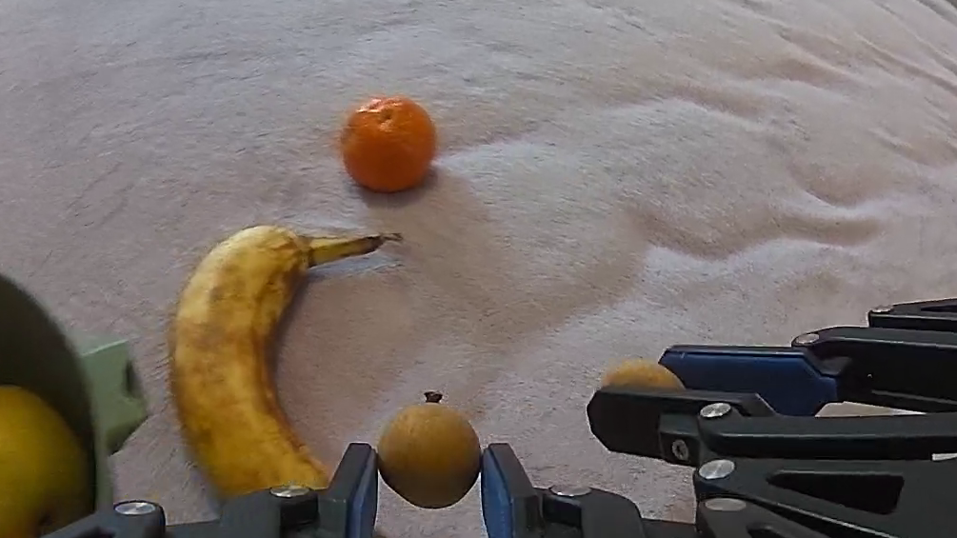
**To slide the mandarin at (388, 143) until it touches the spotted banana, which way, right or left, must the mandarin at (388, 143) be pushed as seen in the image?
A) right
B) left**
B)

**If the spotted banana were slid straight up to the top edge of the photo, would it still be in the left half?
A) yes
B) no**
A)

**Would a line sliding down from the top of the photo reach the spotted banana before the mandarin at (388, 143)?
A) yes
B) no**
B)

